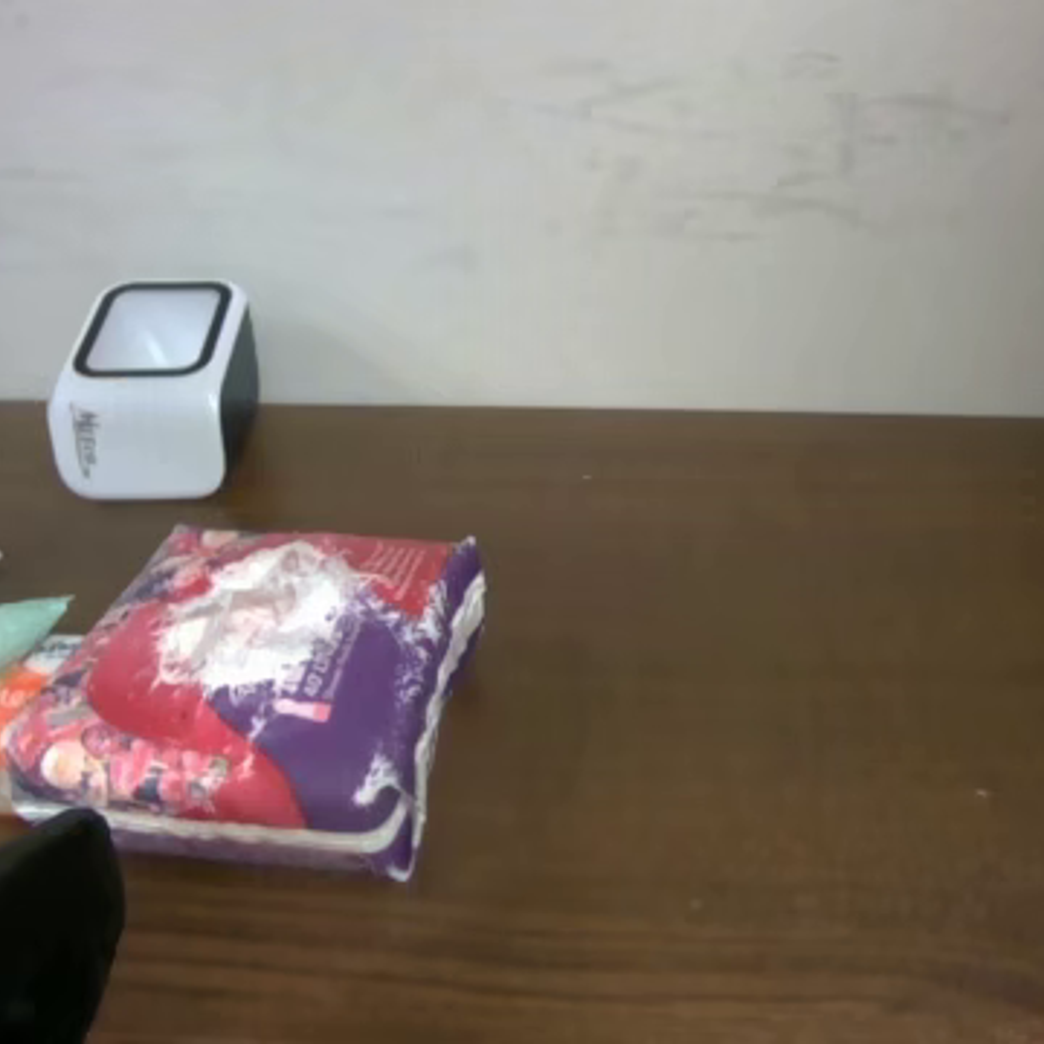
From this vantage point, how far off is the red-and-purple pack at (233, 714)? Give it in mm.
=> That's 276mm.
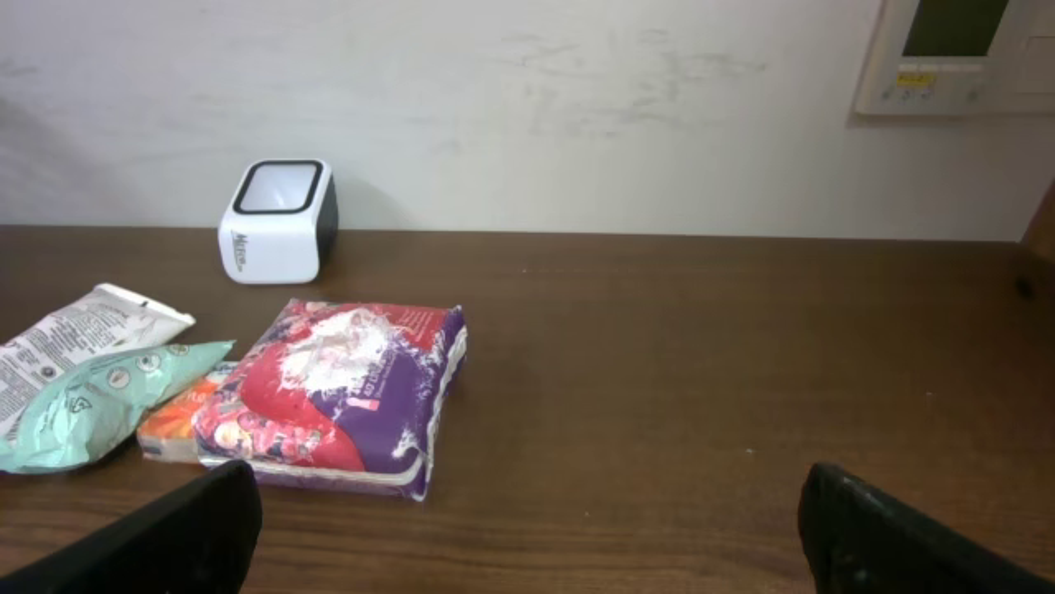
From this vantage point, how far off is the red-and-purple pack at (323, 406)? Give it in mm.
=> That's 276mm.
